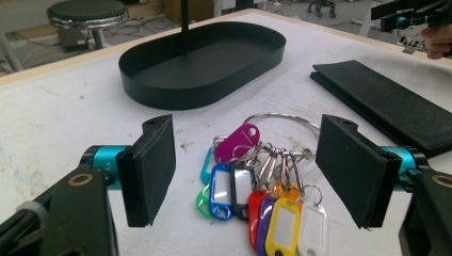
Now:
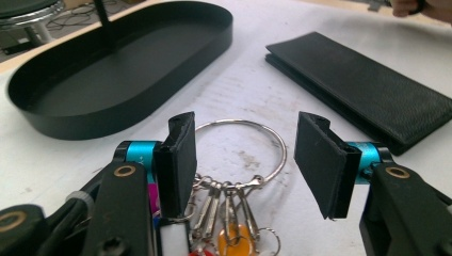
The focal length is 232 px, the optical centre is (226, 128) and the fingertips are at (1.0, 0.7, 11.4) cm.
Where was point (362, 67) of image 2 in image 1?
[395, 91]
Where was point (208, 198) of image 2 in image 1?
[268, 158]
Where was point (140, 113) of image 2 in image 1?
[208, 99]
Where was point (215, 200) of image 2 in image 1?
[274, 159]
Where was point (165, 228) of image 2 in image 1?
[237, 171]
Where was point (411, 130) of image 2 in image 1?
[434, 141]
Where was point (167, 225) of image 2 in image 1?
[238, 169]
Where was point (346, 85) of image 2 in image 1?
[380, 102]
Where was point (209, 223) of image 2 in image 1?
[269, 174]
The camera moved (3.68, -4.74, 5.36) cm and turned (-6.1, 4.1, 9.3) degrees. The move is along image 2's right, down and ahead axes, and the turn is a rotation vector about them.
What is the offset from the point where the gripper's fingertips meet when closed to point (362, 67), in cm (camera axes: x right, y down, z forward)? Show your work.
Same point in image 1: (395, 91)
Lens distortion: small
With the camera's turn undone = (395, 91) rotated by (6.1, -4.1, -9.3) degrees = (365, 42)
Parallax in y = 42 - 67 = -25 px
Pixels from centre = 42 - 128 = -86 px
Depth = (focal length * move down - pixels from centre * move ahead) / parallax = (232 * (-4.74) - (-86) * 5.36) / (-25) = (-1099.68 - (-460.96)) / (-25) = -638.72 / (-25) = 25.5 cm
Right of the camera: about 15.1 cm
Down from the camera: about -6.7 cm
Offset = (right, down, depth) - fingertips = (15.1, -6.7, 25.5) - (1.0, 0.7, 11.4) = (14.1, -7.4, 14.1) cm
Is that point where the fingertips would close? no
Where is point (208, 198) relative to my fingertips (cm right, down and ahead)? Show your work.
Same point in image 1: (268, 158)
Lens distortion: small
With the camera's turn undone = (268, 158) rotated by (6.1, -4.1, -9.3) degrees = (253, 127)
Parallax in y = 127 - 198 = -71 px
Pixels from centre = 127 - 128 = -1 px
Depth = (focal length * move down - pixels from centre * move ahead) / parallax = (232 * (-4.74) - (-1) * 5.36) / (-71) = (-1099.68 - (-5.36)) / (-71) = -1094.32 / (-71) = 15.4 cm
Right of the camera = (x - centre x) * depth / focal length = (208 - 226) * 15.4 / 232 = -1.2 cm
Down from the camera = (y - centre y) * depth / focal length = (198 - 128) * 15.4 / 232 = 4.6 cm
Offset = (right, down, depth) - fingertips = (-1.2, 4.6, 15.4) - (1.0, 0.7, 11.4) = (-2.2, 3.9, 4.0) cm
Is that point where the fingertips would close? no
